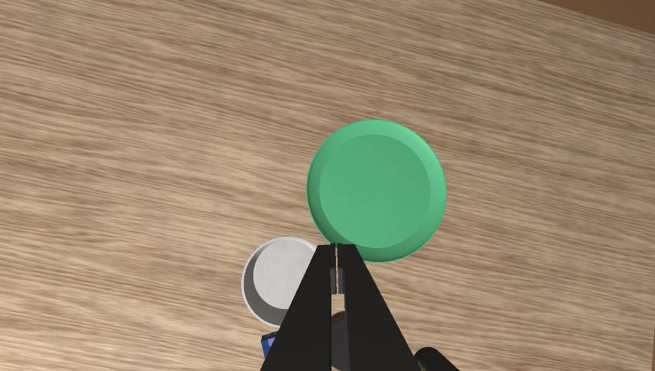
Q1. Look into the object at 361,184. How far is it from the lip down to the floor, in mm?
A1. roughly 14 mm

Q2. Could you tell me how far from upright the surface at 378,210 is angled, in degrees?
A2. roughly 90°

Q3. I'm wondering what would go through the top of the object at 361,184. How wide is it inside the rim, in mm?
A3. roughly 246 mm

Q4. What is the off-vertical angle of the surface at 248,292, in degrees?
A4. roughly 5°

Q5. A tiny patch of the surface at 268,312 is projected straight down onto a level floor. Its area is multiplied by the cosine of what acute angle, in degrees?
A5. roughly 84°

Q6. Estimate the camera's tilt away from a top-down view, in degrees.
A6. roughly 9°

